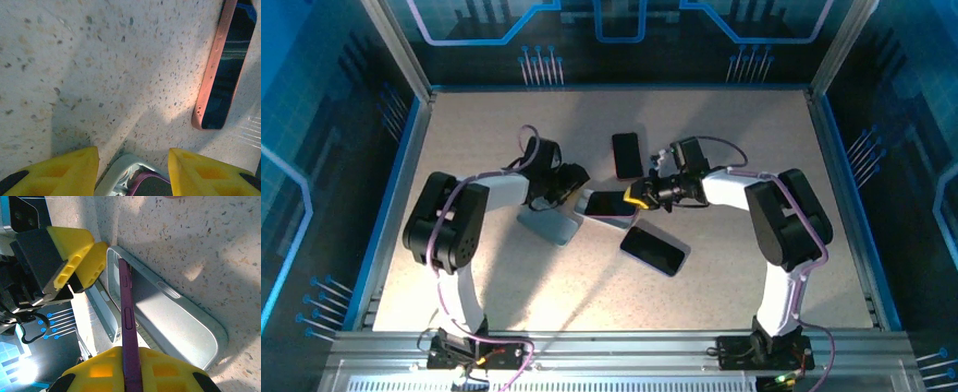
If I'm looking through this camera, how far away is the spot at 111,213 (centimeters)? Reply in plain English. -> The camera is 17.8 cm from the spot at 111,213.
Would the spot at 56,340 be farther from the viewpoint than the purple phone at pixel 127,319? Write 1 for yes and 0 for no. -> 1
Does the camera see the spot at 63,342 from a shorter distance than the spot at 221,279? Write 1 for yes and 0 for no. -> 0
